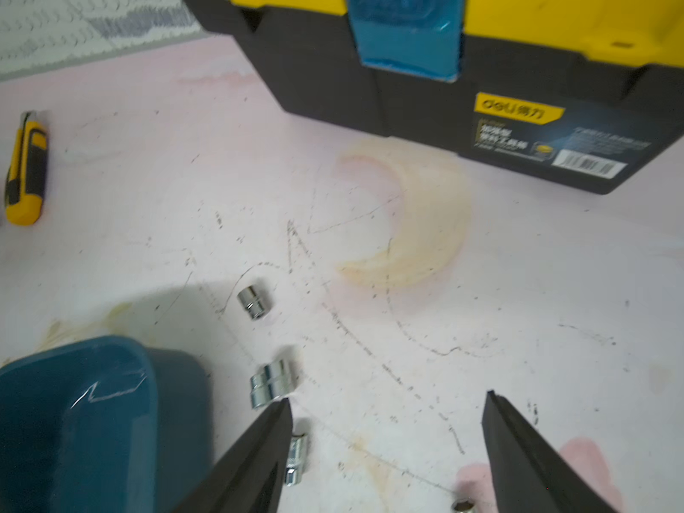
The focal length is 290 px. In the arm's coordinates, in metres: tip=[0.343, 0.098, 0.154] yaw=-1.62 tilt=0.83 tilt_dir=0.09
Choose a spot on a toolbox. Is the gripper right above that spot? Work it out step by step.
Toolbox: at (558, 89)
Where the gripper would land: (411, 388)
Offset right in the picture: about 0.094 m
Offset up in the picture: about 0.155 m
Picture right, in the arm's axes = (cos(yaw), sin(yaw)) = (cos(-1.62), sin(-1.62)) = (-0.049, -0.999)
Picture up, in the arm's axes = (-sin(yaw), cos(yaw)) = (0.999, -0.049)
Move = offset right * picture right + offset up * picture up = 0.094 * (-0.049, -0.999) + 0.155 * (0.999, -0.049) = (0.150, -0.102) m
New position = tip + move = (0.343, 0.098) + (0.150, -0.102) = (0.493, -0.004) m
Distance to move = sqrt(0.150^2 + (-0.102)^2) = 0.181 m
Lined up (within 0.02 m)? 0.181 >= 0.02, so no
